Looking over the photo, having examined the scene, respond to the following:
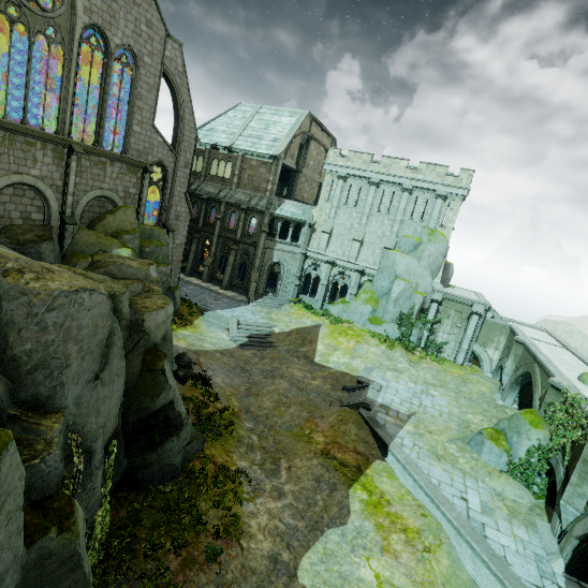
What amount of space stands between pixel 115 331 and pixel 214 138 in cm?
3384

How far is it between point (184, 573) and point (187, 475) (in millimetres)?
3131

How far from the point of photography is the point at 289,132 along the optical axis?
35.4 metres

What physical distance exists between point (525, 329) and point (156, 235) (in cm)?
3224

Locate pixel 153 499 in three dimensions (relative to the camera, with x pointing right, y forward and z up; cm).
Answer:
(-493, 1237, -720)

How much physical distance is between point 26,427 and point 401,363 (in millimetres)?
25483

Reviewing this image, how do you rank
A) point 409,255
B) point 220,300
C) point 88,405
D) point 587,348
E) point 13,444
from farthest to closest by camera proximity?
point 587,348, point 220,300, point 409,255, point 88,405, point 13,444

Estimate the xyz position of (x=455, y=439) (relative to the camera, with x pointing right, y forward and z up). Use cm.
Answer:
(889, 1919, -795)

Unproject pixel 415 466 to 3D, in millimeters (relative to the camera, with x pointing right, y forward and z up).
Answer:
(5606, 16097, -7878)

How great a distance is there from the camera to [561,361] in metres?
22.3

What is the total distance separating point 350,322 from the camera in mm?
32492

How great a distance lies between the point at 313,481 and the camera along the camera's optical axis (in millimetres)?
15501

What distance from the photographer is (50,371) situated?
776cm

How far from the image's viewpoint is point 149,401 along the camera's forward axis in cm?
1178

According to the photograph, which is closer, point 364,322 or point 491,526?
point 491,526

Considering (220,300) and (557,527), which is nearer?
(557,527)

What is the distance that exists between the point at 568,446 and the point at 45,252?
26.2 metres

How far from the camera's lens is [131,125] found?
23980 millimetres

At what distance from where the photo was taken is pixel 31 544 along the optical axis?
6.11m

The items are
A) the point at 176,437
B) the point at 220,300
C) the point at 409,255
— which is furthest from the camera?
the point at 220,300

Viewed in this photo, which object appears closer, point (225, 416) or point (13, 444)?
point (13, 444)

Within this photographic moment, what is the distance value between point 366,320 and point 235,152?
22.3m

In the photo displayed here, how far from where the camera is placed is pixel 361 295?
110ft
